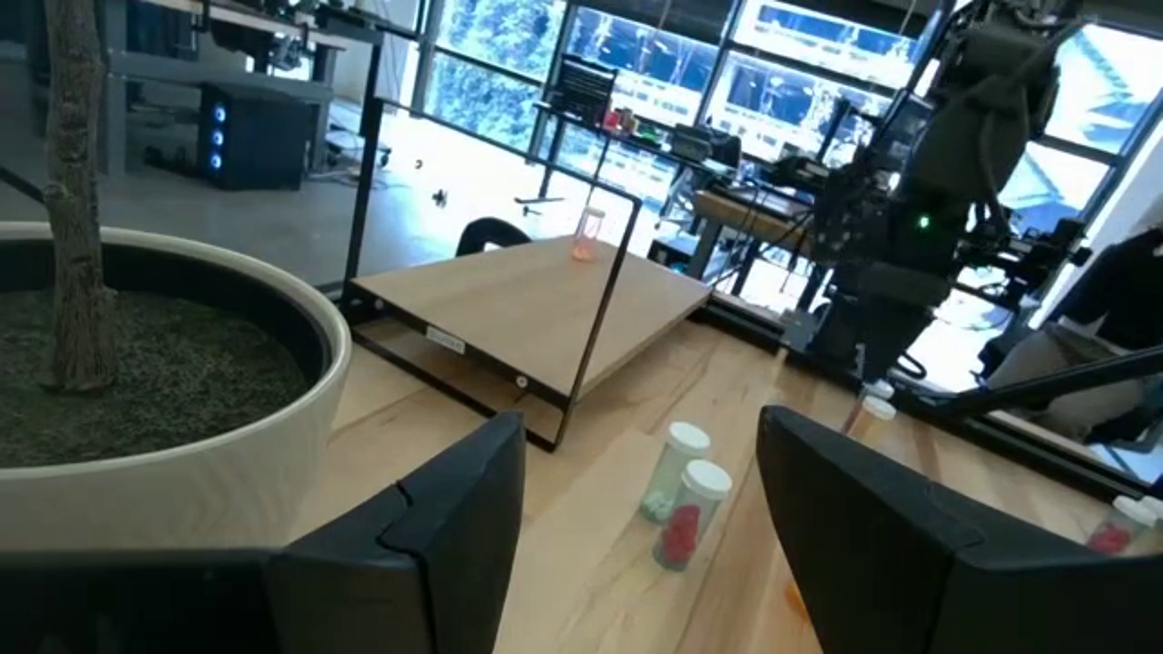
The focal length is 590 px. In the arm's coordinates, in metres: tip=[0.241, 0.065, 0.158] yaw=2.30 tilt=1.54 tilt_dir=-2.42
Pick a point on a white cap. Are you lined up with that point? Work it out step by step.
White cap: at (704, 478)
Going straight down, the gripper lands: below the image
Offset right in the image ≈ 0.091 m
Offset up in the image ≈ 0.176 m
Image right, in the arm's axes = (cos(yaw), sin(yaw)) = (cos(2.30), sin(2.30)) = (-0.666, 0.746)
Image up, in the arm's axes = (-sin(yaw), cos(yaw)) = (-0.746, -0.666)
Move = offset right × image right + offset up × image up = 0.091 × (-0.666, 0.746) + 0.176 × (-0.746, -0.666) = (-0.192, -0.049) m
Goal = tip + move = (0.241, 0.065) + (-0.192, -0.049) = (0.049, 0.016) m
Length of the move = √((-0.192)² + (-0.049)²) = 0.198 m
Lined up (within 0.02 m)? 0.198 ≥ 0.02, so no
